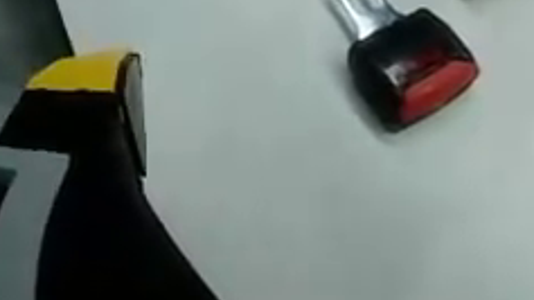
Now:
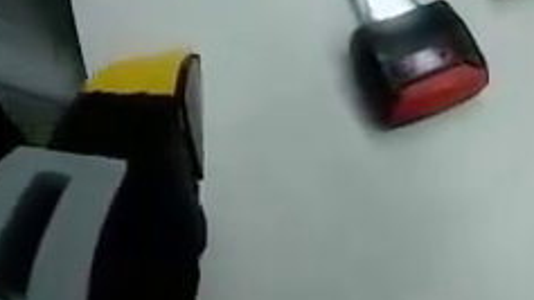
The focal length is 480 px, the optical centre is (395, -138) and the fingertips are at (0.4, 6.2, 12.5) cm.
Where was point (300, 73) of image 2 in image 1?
[306, 92]
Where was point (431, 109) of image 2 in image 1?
[431, 107]
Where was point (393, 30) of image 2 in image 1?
[383, 41]
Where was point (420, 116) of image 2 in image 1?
[422, 115]
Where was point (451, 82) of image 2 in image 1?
[445, 79]
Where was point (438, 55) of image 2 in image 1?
[428, 57]
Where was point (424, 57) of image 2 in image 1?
[417, 61]
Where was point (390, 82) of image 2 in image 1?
[392, 87]
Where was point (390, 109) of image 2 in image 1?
[396, 112]
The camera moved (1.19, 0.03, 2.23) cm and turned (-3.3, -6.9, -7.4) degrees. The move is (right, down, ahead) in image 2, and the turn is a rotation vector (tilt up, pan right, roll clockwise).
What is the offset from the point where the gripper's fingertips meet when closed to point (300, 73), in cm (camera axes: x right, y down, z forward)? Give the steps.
In image 1: (306, 92)
Lens distortion: too large to triangulate
Estimated depth ≈ 20.0 cm
Right of the camera ≈ -4.3 cm
Down from the camera ≈ 9.6 cm
From the fingertips = (right, down, depth) - fingertips = (-4.3, 9.6, 20.0) - (0.4, 6.2, 12.5) = (-4.7, 3.4, 7.5) cm
Between the fingers? no
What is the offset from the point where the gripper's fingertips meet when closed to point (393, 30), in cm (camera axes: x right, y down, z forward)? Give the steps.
In image 1: (383, 41)
Lens distortion: too large to triangulate
Estimated depth ≈ 20.0 cm
Right of the camera ≈ -0.1 cm
Down from the camera ≈ 7.3 cm
From the fingertips = (right, down, depth) - fingertips = (-0.1, 7.3, 20.0) - (0.4, 6.2, 12.5) = (-0.5, 1.1, 7.5) cm
Between the fingers? no
